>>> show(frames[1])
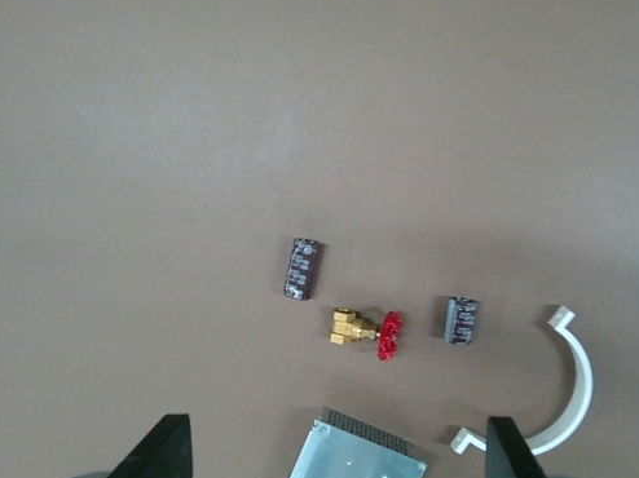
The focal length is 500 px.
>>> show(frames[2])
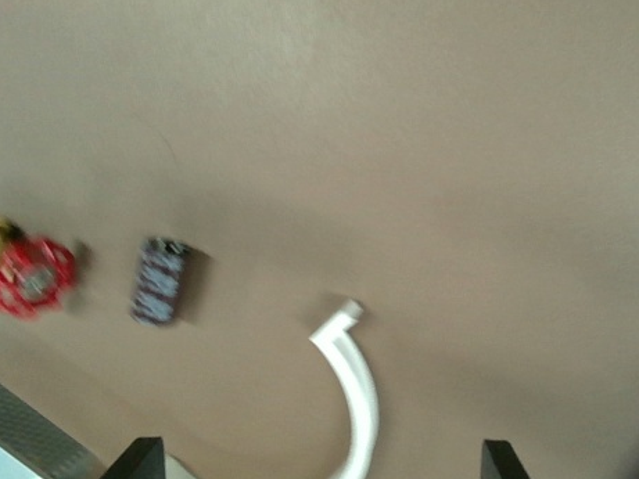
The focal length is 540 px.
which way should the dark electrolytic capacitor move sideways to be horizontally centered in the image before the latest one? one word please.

Left

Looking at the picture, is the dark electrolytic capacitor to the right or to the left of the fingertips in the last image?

Left

